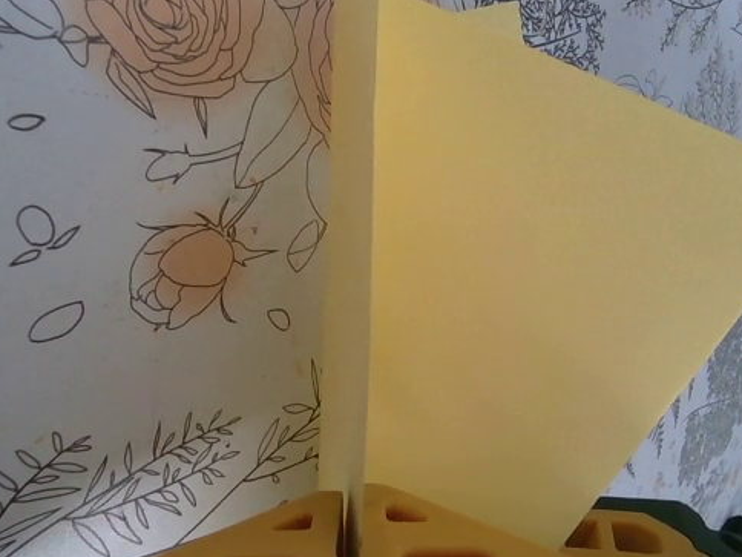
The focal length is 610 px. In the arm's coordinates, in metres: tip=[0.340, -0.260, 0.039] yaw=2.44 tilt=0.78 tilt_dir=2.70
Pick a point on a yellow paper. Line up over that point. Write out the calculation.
Yellow paper: pixel (577, 237)
Going straight down, the gripper lands at: (243, 449)
Error right in the picture ≈ 0.053 m
Error up in the picture ≈ 0.038 m
Picture right, in the arm's axes = (cos(yaw), sin(yaw)) = (cos(2.44), sin(2.44)) = (-0.764, 0.645)
Picture up, in the arm's axes = (-sin(yaw), cos(yaw)) = (-0.645, -0.764)
Move = error right * picture right + error up * picture up = 0.053 * (-0.764, 0.645) + 0.038 * (-0.645, -0.764) = (-0.065, 0.005) m
New position = tip + move = (0.340, -0.260) + (-0.065, 0.005) = (0.275, -0.255) m
Length of the move = sqrt((-0.065)^2 + 0.005^2) = 0.065 m
Lined up to begin with (within 0.02 m)? 0.065 >= 0.02, so no
